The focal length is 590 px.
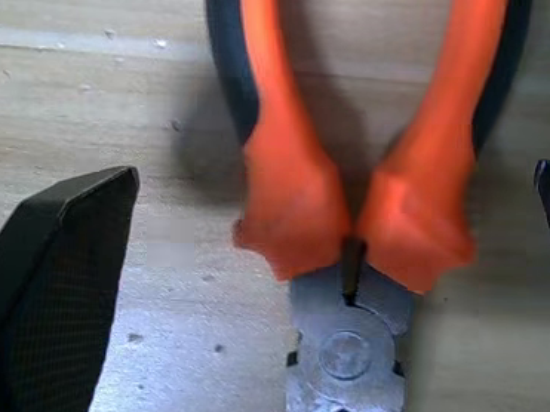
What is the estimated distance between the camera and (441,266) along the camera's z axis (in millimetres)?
101

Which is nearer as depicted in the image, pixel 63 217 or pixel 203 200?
pixel 63 217

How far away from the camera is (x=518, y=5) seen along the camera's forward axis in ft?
0.33

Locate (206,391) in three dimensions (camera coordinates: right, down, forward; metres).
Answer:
(-0.014, 0.038, 0.123)

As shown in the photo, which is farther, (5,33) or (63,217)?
(5,33)

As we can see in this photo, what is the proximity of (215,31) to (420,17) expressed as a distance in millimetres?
42

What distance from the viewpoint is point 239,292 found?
0.12m

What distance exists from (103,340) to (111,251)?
13 mm

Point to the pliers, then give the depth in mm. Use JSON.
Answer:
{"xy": [421, 181], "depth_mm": 98}

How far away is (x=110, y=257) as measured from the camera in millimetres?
88

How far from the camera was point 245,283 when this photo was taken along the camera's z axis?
0.392 feet

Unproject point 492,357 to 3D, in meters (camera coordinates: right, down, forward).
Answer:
(0.043, 0.030, 0.117)

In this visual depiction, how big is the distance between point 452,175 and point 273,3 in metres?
0.04

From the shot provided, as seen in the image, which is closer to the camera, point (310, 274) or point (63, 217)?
point (63, 217)

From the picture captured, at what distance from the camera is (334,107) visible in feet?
0.38

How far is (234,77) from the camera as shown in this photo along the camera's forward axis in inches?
4.03

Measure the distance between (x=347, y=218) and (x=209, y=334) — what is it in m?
0.04

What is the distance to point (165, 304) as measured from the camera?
0.398 feet
